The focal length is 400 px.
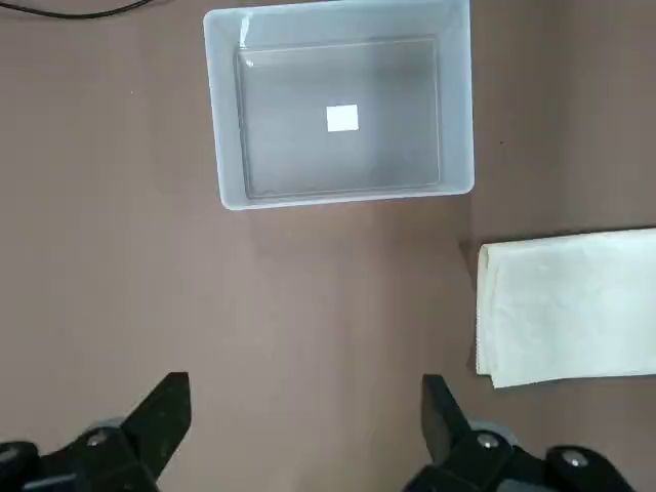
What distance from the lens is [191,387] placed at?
642mm

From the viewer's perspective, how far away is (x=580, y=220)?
607mm

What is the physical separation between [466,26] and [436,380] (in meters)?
0.489

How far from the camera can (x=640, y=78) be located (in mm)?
579

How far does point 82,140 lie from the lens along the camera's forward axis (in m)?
0.592

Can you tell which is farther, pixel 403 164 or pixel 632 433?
pixel 632 433

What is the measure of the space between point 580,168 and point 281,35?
482 millimetres

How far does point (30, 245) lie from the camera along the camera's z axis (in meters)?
0.612

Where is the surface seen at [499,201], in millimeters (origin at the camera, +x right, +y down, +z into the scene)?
(259, -77, 604)

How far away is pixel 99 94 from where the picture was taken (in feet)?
1.915

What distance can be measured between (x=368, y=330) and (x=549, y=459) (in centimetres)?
54.1

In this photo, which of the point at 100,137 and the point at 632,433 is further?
the point at 632,433

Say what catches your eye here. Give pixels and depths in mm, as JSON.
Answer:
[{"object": "small white square", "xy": [343, 117], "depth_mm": 590}]

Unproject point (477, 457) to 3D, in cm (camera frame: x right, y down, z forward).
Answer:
(3.3, 4.7, 9.0)

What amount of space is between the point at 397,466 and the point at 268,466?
8.47 inches

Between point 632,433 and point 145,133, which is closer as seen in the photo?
point 145,133

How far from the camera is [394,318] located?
0.627m

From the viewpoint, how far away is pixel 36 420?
2.128 ft
